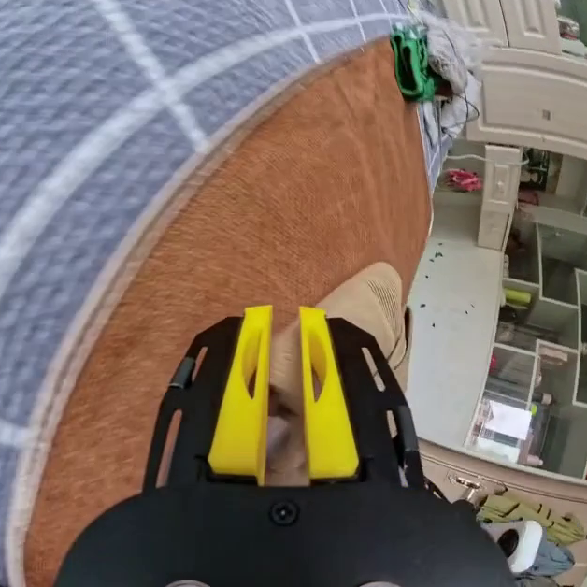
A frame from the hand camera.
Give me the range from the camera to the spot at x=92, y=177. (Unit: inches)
5.2 in
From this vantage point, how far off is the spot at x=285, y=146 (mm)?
284 mm
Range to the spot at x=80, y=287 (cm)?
13.7 cm
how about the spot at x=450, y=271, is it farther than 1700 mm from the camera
yep
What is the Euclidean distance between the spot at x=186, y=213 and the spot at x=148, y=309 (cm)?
8.2 cm
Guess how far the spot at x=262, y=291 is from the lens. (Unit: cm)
28.9 cm
